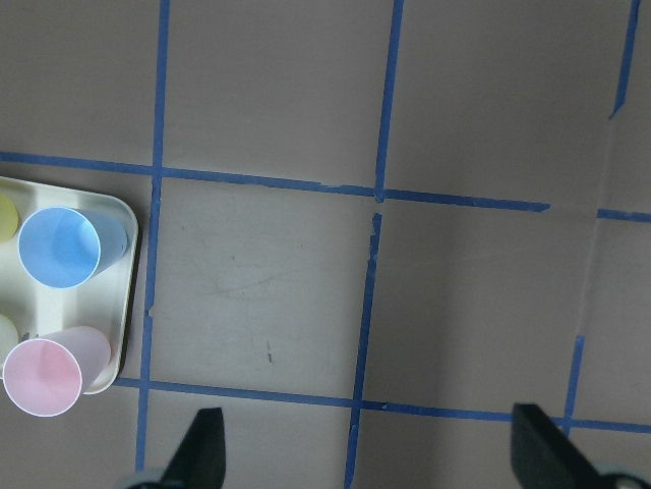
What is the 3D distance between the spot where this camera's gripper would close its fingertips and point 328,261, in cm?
36.2

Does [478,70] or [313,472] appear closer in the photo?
[478,70]

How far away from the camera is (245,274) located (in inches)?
20.52

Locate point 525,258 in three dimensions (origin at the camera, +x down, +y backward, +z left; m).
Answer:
(0.013, -0.519, -0.217)

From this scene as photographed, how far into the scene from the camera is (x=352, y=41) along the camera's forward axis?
1.614ft

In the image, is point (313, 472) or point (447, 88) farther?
point (313, 472)

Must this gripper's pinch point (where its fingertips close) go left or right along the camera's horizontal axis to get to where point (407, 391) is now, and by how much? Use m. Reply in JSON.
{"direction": "right", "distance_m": 0.078}

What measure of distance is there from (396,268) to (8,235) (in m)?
0.415

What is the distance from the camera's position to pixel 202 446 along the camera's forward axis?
0.403 feet

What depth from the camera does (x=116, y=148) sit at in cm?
50.5

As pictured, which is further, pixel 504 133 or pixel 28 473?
pixel 28 473

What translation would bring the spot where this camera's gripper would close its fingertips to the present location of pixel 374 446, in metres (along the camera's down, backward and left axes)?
(0.174, -0.385, -0.041)

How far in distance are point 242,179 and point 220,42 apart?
0.471 ft

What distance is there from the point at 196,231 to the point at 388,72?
0.872ft

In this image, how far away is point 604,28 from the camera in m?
0.490

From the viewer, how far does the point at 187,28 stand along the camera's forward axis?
0.490 metres

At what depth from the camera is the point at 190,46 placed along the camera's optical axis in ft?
1.616

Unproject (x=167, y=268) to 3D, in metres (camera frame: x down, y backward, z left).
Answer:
(0.024, -0.520, 0.177)

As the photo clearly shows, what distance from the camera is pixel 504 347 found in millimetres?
531

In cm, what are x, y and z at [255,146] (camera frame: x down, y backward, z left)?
(-10.7, -50.5, 7.7)

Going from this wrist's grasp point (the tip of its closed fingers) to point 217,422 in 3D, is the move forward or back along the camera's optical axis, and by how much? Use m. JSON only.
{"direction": "back", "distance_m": 0.022}

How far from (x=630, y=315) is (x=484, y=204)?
0.685ft

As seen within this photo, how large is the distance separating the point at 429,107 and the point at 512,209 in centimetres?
14.2

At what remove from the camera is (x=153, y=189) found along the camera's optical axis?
1.674 feet

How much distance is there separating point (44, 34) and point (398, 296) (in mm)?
468
